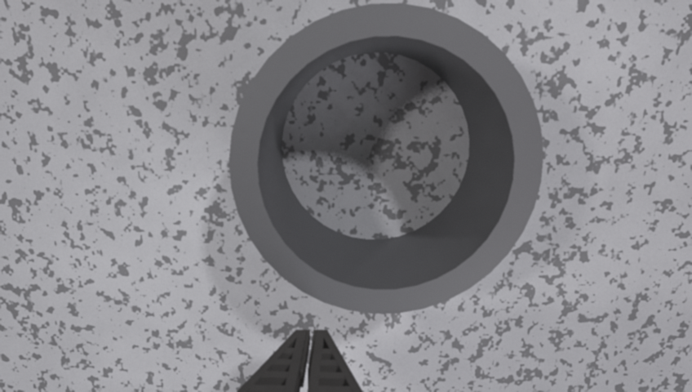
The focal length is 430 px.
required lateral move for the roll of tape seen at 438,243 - right
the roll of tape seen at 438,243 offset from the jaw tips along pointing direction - 1.1 inches
